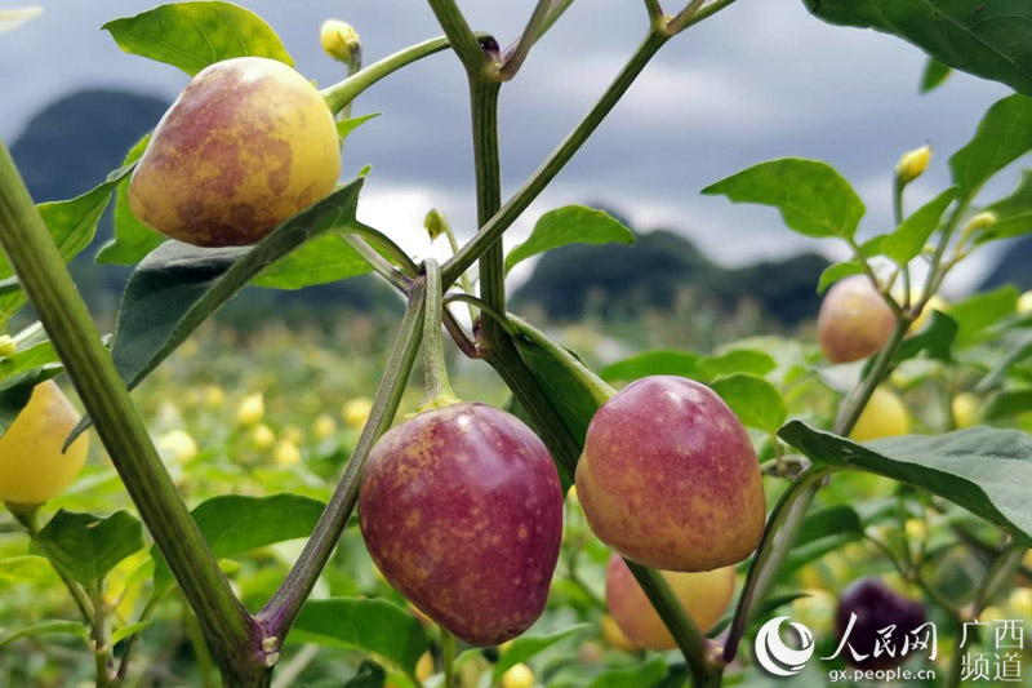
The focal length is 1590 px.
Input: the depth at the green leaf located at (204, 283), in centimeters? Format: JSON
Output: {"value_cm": 18.5}
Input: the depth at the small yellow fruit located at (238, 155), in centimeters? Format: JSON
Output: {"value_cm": 17.9}
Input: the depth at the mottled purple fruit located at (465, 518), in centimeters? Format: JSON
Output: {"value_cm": 17.7}
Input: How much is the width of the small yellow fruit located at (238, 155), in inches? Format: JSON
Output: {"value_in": 1.0}
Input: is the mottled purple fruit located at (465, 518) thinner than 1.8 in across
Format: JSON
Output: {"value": true}
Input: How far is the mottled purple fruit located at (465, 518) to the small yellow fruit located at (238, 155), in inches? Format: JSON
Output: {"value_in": 1.9}
